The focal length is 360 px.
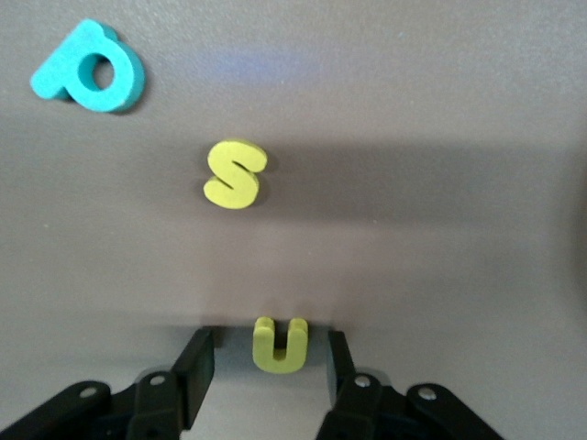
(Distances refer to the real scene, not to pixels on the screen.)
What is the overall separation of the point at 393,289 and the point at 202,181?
3.54 inches

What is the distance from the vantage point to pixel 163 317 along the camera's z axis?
0.503 ft

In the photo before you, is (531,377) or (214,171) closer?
(214,171)

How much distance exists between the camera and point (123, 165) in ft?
0.433

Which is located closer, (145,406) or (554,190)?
(145,406)

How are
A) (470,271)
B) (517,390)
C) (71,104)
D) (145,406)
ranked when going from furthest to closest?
1. (517,390)
2. (470,271)
3. (71,104)
4. (145,406)

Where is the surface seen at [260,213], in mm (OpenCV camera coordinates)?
(-14, -3, 139)

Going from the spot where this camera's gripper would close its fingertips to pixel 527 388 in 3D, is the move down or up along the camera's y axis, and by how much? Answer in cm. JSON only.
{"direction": "down", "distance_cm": 2.0}

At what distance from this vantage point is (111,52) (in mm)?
112

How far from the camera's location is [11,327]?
15.4 centimetres

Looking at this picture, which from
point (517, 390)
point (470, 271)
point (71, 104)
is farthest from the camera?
point (517, 390)

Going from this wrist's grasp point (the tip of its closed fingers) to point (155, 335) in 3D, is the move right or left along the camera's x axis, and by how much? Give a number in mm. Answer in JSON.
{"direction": "left", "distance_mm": 51}

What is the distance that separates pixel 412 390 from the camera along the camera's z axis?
0.359 feet

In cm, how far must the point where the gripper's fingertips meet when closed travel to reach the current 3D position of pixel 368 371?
4.6

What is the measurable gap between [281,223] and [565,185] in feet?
0.366

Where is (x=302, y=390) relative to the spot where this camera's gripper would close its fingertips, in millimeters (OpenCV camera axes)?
(14, 21, 3)

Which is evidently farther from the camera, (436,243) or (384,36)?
(436,243)

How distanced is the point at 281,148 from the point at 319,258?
4.7cm

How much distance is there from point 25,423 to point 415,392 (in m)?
0.111

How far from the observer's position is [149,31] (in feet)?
0.386

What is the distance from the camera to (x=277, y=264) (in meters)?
0.146

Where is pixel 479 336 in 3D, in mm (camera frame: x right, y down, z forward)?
(83, 52, 159)

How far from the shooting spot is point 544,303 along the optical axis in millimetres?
153

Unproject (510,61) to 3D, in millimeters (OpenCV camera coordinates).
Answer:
(75, -56, 122)

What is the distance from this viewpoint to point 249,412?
0.171 meters

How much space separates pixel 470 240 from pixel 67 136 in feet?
0.524

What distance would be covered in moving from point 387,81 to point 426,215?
5.3 cm
